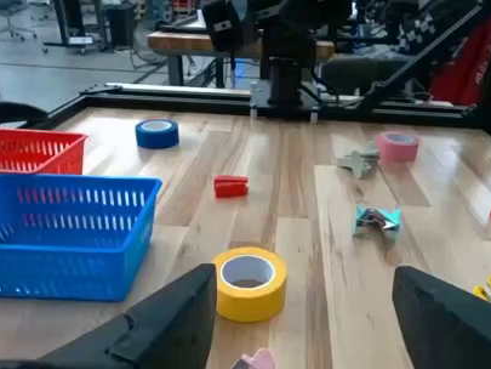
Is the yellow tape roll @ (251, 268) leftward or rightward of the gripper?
The answer is left.
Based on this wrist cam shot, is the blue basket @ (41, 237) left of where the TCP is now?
Yes
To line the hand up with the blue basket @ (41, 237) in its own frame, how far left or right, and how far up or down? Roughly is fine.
The gripper should go 23cm left and 8cm down.
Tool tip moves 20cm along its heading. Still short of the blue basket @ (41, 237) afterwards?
Yes
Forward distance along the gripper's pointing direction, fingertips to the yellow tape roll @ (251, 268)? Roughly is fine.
That'd be 19cm.
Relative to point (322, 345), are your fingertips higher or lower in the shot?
The fingertips are higher in the shot.
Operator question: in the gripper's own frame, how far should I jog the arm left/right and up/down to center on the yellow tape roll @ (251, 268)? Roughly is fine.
Move the gripper 3cm left and 9cm down.
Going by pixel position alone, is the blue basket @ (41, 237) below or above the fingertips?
In the image, the blue basket @ (41, 237) is above the fingertips.
